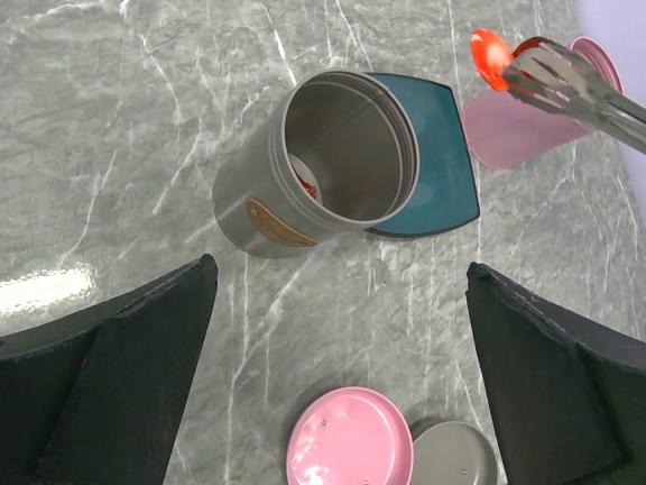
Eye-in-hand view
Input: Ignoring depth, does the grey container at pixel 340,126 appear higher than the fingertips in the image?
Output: Yes.
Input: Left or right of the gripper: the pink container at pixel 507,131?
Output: Pretty sure it's right.
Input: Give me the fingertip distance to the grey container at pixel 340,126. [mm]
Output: About 227 mm.
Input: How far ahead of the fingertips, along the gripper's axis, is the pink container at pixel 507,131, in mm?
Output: 337 mm.
